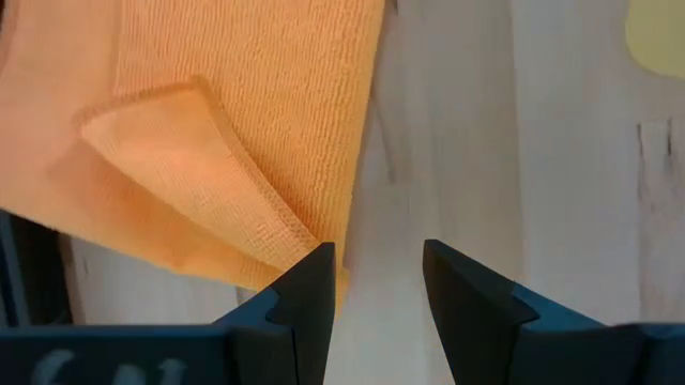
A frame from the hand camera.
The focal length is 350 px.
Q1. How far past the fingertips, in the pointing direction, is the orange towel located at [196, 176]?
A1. 34 mm.

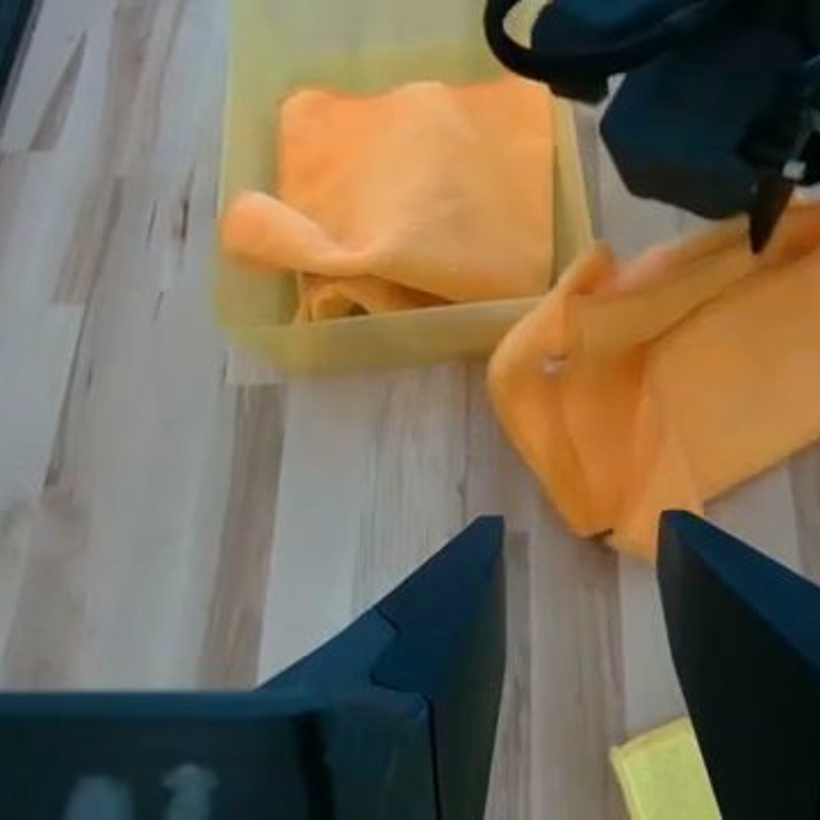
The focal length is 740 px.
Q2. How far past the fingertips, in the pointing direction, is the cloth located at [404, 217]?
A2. 278 mm.

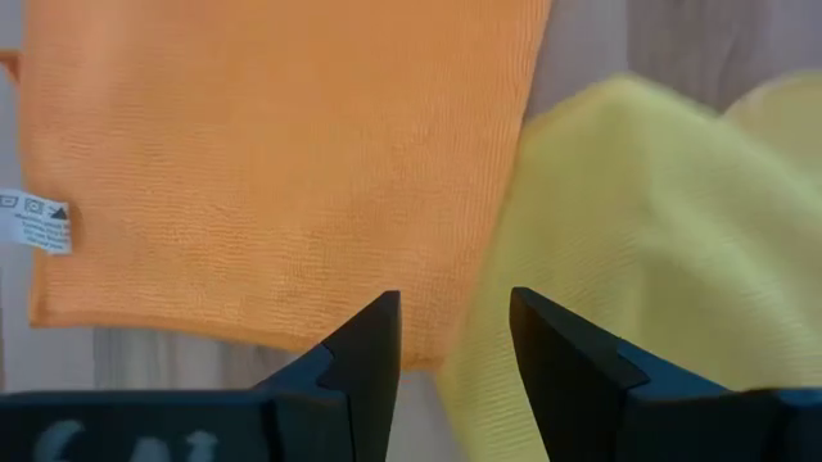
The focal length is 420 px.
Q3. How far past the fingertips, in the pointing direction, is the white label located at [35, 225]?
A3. 48 mm.

